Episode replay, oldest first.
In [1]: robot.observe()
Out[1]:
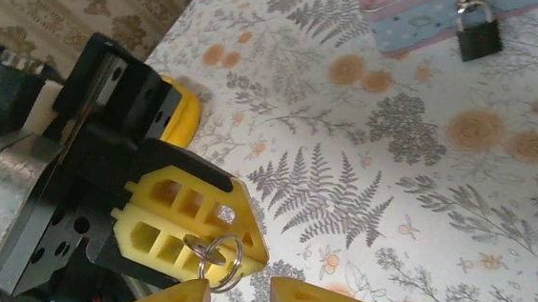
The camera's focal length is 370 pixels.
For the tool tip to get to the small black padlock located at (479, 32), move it 8.5in to the right, 1.2in up and 10.6in forward.
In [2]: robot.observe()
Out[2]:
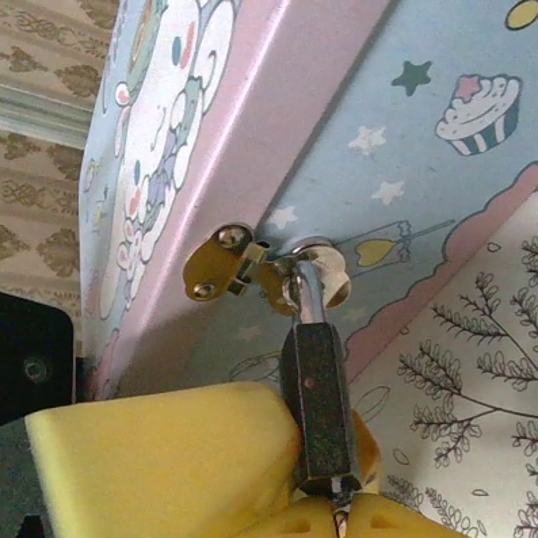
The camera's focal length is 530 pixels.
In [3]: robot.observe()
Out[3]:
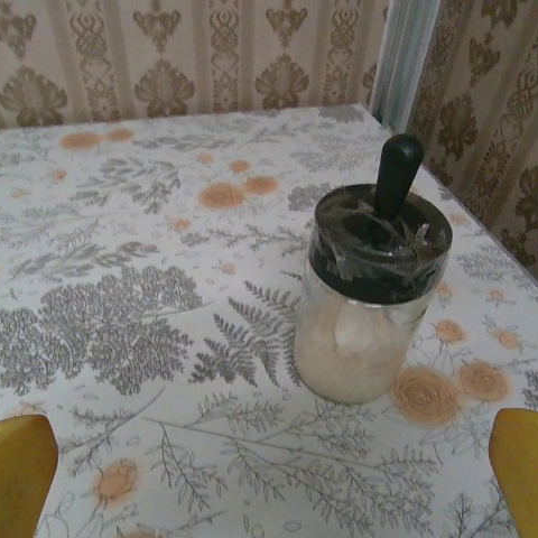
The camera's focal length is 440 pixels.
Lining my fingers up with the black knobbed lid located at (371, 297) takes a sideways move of 1.8in to the right.
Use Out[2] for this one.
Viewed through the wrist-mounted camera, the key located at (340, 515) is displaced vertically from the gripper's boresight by 0.4in up.
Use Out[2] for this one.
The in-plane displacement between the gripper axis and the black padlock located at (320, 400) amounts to 0.1in to the left and 0.9in up.
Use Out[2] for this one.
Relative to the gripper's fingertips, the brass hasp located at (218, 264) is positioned 0.9in to the left, 1.5in up and 1.3in forward.
